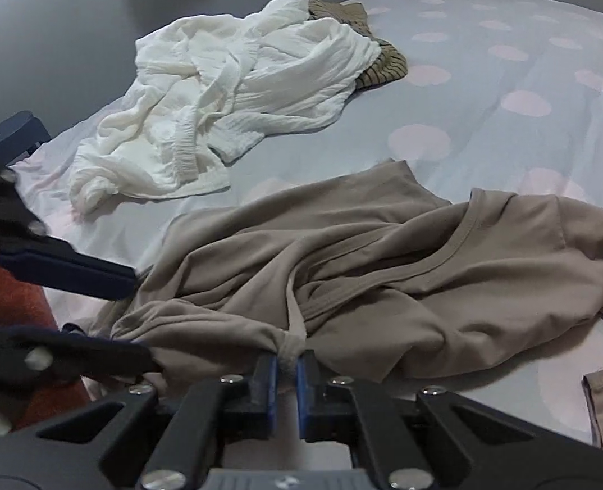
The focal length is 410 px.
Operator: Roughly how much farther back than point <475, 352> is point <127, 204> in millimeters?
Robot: 210
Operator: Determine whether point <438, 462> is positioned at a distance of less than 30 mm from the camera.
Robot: no
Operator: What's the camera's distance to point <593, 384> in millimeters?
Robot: 202
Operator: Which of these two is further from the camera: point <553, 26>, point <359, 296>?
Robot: point <553, 26>
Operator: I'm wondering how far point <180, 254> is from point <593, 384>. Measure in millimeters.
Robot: 257
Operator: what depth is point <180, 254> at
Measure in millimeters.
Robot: 229
